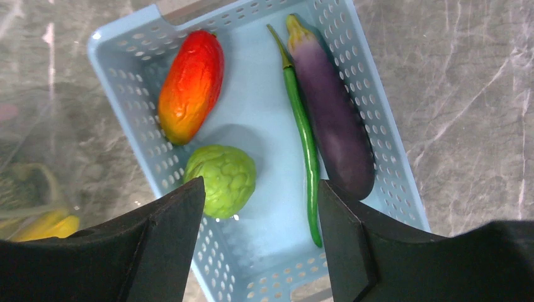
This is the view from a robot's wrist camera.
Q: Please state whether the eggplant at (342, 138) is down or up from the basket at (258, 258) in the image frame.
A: up
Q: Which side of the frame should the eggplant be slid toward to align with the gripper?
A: left
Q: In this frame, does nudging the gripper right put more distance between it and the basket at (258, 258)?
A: yes
